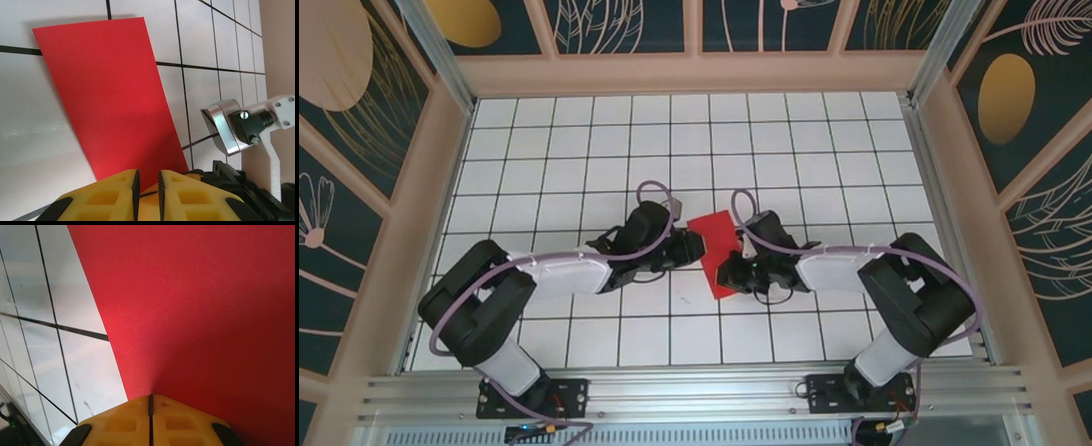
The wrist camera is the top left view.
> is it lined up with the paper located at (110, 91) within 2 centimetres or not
No.
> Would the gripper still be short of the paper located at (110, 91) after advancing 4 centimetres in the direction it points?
Yes.
